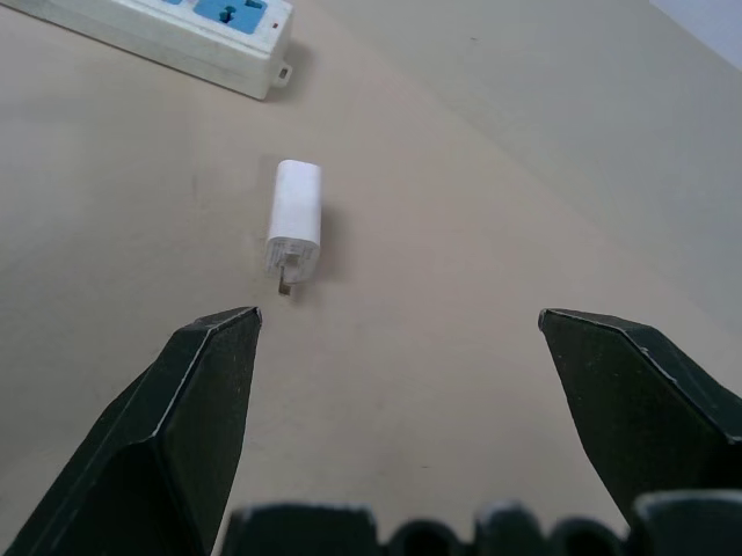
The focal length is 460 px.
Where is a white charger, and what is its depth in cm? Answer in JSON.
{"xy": [292, 248], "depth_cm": 21.5}
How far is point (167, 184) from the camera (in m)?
0.23
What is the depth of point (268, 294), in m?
0.22
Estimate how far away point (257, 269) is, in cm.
22.8
